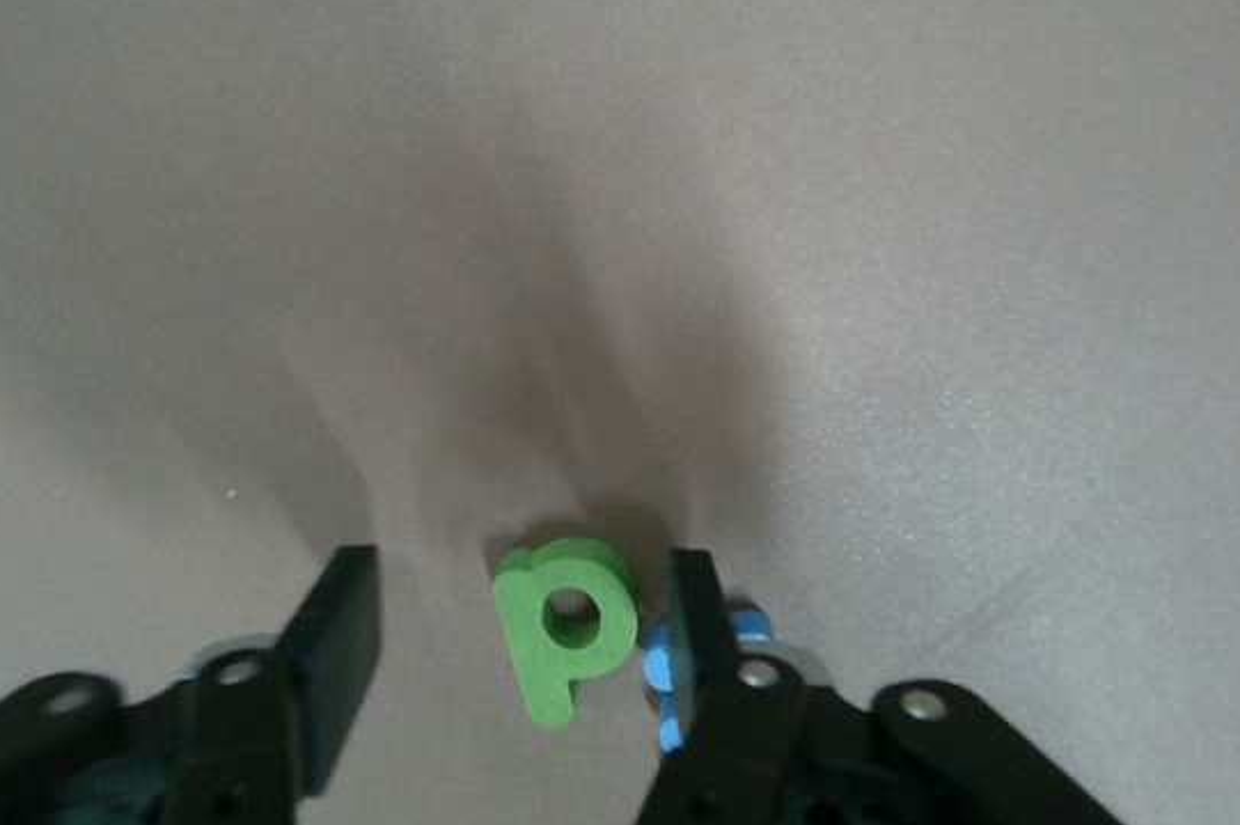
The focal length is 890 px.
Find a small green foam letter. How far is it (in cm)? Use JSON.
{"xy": [555, 647], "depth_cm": 15.7}
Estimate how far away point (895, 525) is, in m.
0.15
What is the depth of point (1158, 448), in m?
0.15
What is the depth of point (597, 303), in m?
0.15
